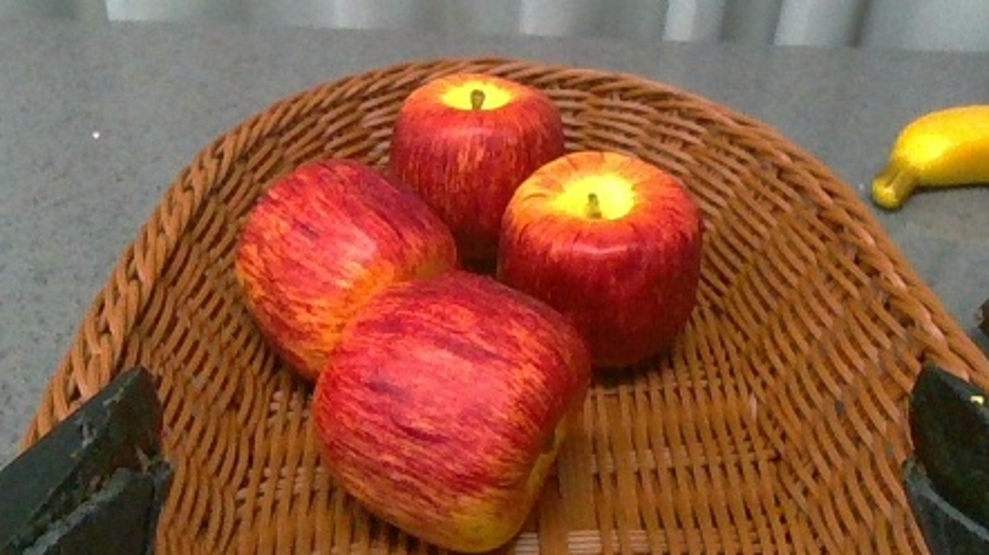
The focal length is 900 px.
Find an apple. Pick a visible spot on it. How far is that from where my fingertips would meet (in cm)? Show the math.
Where the fingertips would meet: pixel (518, 380), depth: about 10.2 cm
Apple: pixel (448, 397), depth: about 21.6 cm
Forward = object depth - fingertip depth = 21.6 - 10.2 = 11.4 cm
Right of the fingertips: about -0.7 cm
Down from the fingertips: about 2.8 cm
Straight-line distance = sqrt(forward^2 + right^2 + down^2) = sqrt(11.4^2 + (-0.7)^2 + 2.8^2) = 11.8 cm
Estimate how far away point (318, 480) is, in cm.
26.6
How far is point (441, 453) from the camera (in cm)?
21.5
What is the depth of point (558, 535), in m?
0.250
